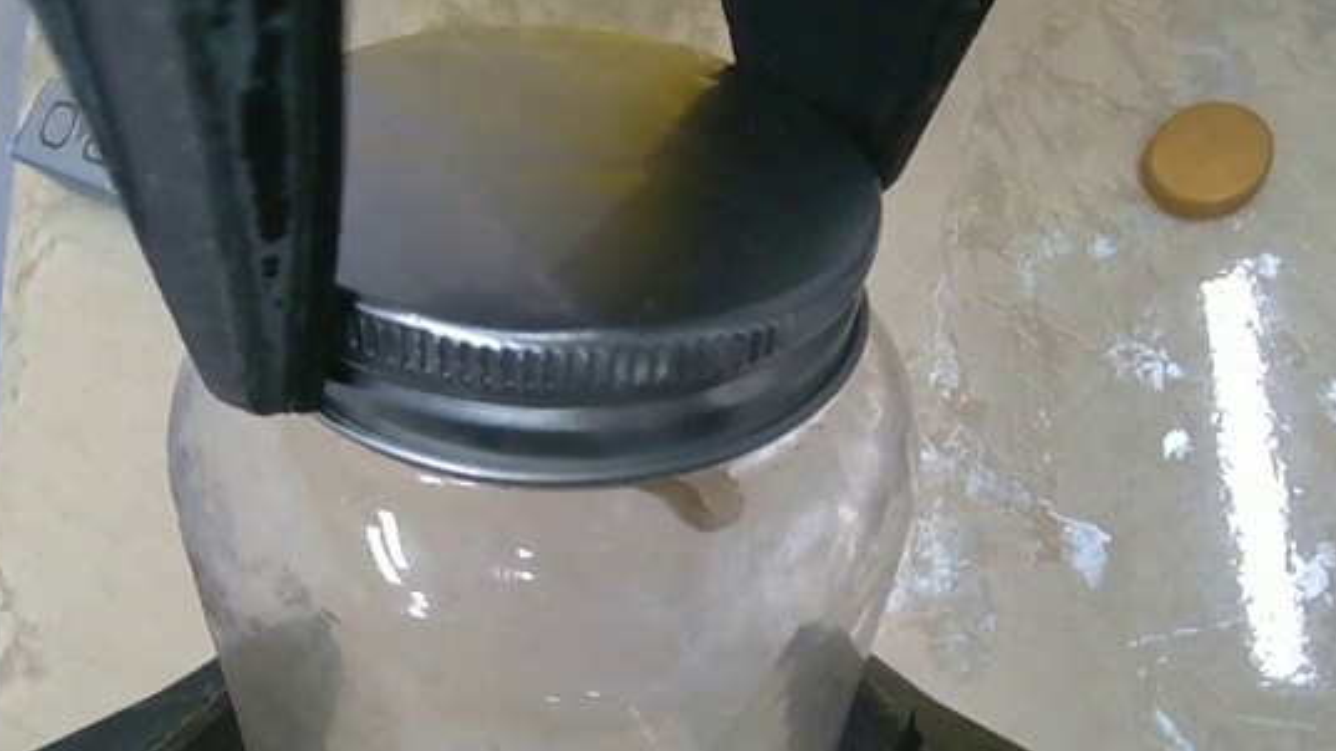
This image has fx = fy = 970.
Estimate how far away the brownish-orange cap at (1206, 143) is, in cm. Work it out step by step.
True size ≈ 4.1 cm
Opposite edges: (1206, 103), (1206, 217)
Size in pixels = 217 - 103 = 114 px
Depth = focal length × true size / size in pixels = 970 × 4.1 / 114 = 34.9 cm
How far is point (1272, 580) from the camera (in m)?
0.320
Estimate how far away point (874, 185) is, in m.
0.078
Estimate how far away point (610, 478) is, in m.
0.067
